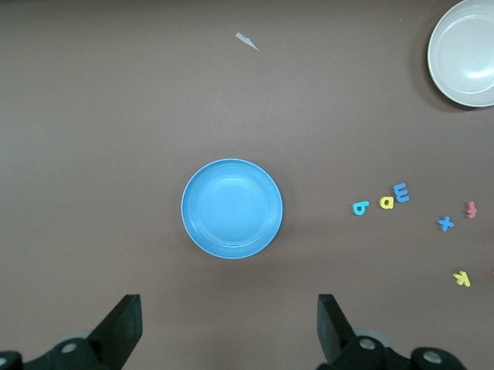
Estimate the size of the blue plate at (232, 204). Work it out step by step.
Actual size ≈ 19.5 cm
Edges: (181, 208), (282, 208)
Size in pixels = 282 - 181 = 101 px
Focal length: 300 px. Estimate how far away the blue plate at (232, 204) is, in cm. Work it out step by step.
Depth = focal length × actual size / size in pixels = 300 × 19.5 / 101 = 57.9 cm
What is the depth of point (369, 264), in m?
0.607
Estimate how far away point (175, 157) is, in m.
0.599
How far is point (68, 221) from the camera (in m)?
0.616
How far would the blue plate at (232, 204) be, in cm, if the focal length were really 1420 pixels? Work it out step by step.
Depth = focal length × actual size / size in pixels = 1420 × 19.5 / 101 = 274.2 cm
